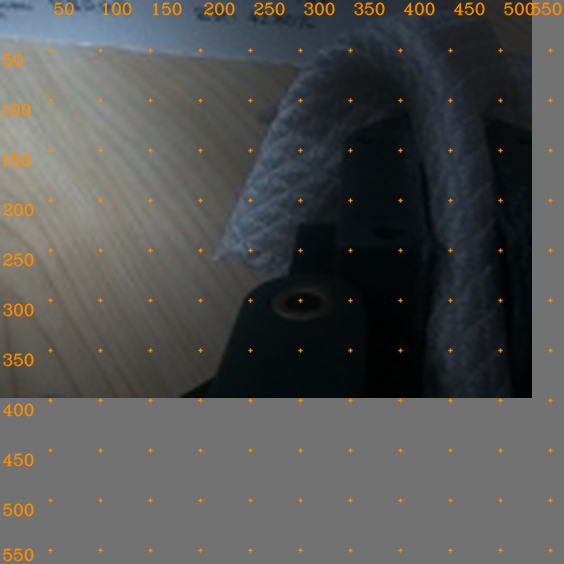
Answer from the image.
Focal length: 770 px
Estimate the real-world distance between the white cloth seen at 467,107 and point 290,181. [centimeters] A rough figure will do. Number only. 3
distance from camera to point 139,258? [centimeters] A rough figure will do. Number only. 23
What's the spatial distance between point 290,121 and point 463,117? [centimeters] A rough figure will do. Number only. 3
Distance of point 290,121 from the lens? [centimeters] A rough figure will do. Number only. 11
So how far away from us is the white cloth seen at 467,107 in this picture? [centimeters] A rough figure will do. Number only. 9
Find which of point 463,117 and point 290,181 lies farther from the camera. point 290,181
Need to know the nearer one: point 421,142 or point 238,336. point 238,336
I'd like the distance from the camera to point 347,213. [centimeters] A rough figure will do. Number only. 8
